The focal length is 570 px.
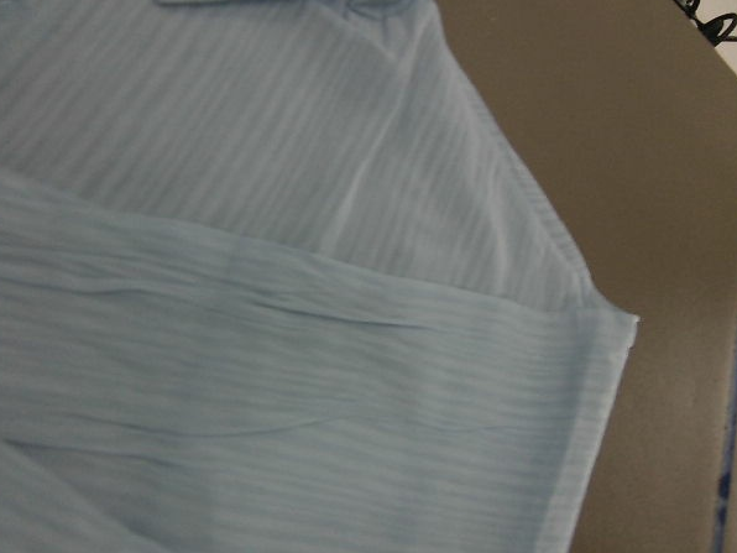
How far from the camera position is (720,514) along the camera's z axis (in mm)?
302

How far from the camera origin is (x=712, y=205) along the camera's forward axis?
0.347 meters

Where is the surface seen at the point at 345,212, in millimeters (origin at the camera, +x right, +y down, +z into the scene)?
(-8, -23, 208)

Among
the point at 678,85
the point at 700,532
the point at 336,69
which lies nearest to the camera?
the point at 336,69

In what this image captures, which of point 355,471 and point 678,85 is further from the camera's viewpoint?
point 678,85

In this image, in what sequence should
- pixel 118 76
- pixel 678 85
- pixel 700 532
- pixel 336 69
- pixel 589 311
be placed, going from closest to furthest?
pixel 118 76 → pixel 336 69 → pixel 589 311 → pixel 700 532 → pixel 678 85

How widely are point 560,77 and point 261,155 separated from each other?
0.173 meters

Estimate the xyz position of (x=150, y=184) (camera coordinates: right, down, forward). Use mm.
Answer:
(-66, -28, 174)

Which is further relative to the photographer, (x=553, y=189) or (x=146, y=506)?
(x=553, y=189)

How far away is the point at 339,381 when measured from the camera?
196 millimetres

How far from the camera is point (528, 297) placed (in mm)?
251

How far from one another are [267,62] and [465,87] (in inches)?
3.64

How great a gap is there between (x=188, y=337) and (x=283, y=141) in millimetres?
75

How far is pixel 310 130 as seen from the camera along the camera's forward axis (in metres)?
0.206

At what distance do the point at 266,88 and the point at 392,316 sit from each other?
0.303ft

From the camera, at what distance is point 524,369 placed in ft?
0.795

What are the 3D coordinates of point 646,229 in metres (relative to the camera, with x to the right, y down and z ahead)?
(0.150, -0.025, 0.306)

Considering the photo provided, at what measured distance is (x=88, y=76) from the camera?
0.555ft

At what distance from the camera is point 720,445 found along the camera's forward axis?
312 mm

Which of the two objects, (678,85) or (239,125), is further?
(678,85)

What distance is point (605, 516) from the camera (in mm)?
255

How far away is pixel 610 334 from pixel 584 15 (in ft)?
0.574

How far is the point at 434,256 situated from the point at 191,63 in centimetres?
11.1
